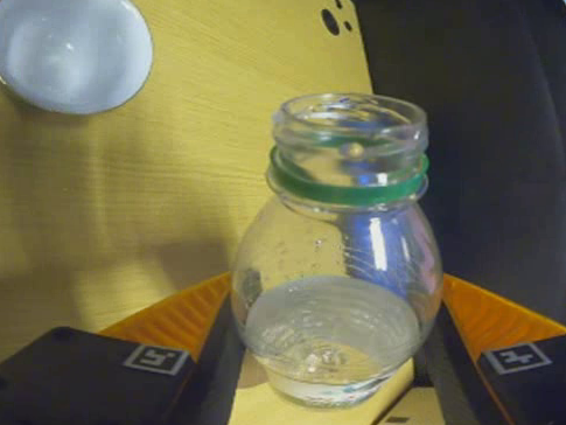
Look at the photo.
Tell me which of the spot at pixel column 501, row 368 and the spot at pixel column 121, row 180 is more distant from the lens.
spot at pixel column 121, row 180

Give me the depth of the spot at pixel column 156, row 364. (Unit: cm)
8.5

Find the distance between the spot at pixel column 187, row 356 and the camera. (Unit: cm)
9.0

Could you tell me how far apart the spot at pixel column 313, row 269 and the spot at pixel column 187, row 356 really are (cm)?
4.3

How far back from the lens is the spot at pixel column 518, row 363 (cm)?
7.4

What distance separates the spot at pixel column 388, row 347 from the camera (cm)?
10.4

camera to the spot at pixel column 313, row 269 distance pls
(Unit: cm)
10.2

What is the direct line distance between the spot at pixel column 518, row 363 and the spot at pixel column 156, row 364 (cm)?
8.8

